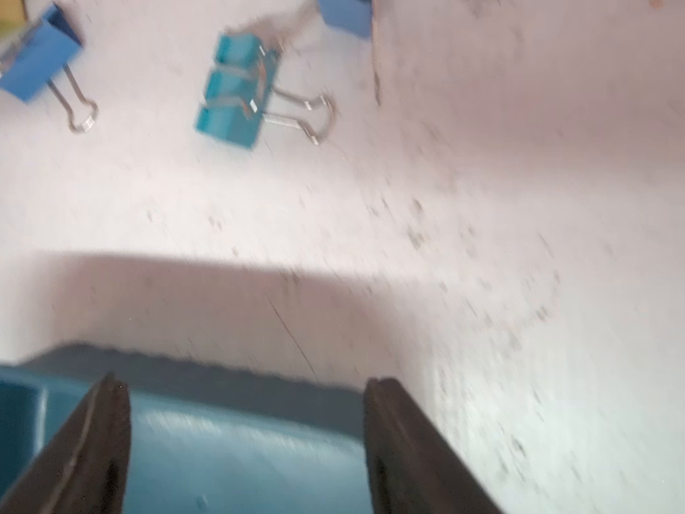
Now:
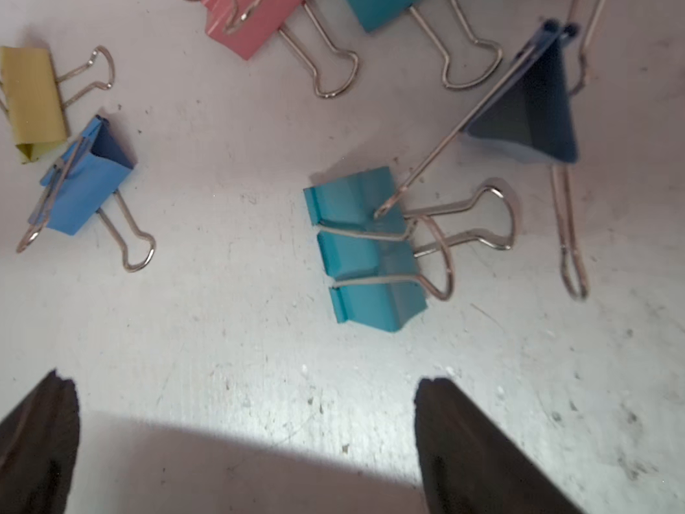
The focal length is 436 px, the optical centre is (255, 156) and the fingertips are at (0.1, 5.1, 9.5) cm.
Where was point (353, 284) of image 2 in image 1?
[232, 109]
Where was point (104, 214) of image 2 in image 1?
[54, 86]
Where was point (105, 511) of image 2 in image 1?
[40, 332]
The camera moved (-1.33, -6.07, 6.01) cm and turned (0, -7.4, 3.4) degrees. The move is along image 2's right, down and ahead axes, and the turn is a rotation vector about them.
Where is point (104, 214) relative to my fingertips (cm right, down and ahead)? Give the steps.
Match in image 1: (54, 86)
Lens distortion: small, but non-square pixels can throw off triangulation
Estimated depth ≈ 21.8 cm
Right of the camera ≈ -7.5 cm
Down from the camera ≈ 2.7 cm
From the fingertips = (right, down, depth) - fingertips = (-7.5, 2.7, 21.8) - (0.1, 5.1, 9.5) = (-7.6, -2.4, 12.3) cm
Between the fingers? no
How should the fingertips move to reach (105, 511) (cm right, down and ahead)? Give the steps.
Match in image 1: (40, 332)
Lens distortion: small
Without the rotation = (40, 332) rotated by (0, 7.4, -3.4) degrees = (116, 333)
Parallax in y = 333 - 511 = -178 px
Pixels from centre = 333 - 156 = 177 px
Depth = (focal length * move down - pixels from centre * move ahead) / parallax = (436 * (-6.07) - 177 * 6.01) / (-178) = (-2646.52 - 1063.77) / (-178) = -3710.29 / (-178) = 20.8 cm
Right of the camera ≈ -7.1 cm
Down from the camera ≈ 15.8 cm
From the fingertips = (right, down, depth) - fingertips = (-7.1, 15.8, 20.8) - (0.1, 5.1, 9.5) = (-7.2, 10.7, 11.3) cm
Between the fingers? no
